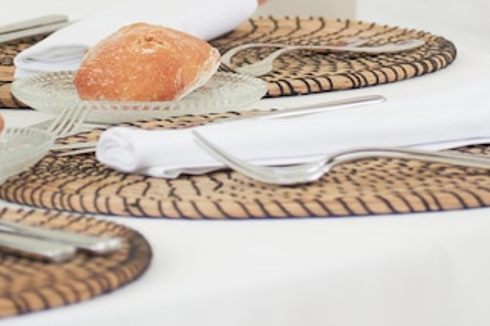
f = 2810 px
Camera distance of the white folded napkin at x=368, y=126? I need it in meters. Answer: 1.591 meters, roughly.
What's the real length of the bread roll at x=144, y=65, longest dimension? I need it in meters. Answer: It measures roughly 0.089 meters.
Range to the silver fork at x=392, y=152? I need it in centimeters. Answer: I'd estimate 155.8 centimeters.
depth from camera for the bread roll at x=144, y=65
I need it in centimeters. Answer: Maybe 168.5 centimeters.
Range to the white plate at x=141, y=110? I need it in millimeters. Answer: I'd say 1670 millimeters.
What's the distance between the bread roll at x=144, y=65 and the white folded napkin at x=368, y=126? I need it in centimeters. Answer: 16.3 centimeters
